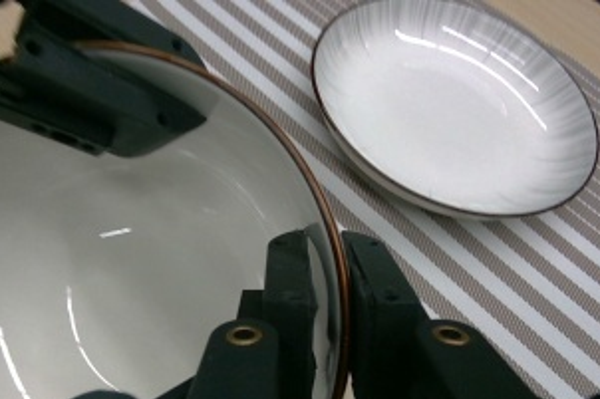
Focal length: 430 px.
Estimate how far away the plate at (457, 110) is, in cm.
27.7
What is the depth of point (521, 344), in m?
0.225
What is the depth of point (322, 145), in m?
0.267
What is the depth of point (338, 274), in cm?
7.8
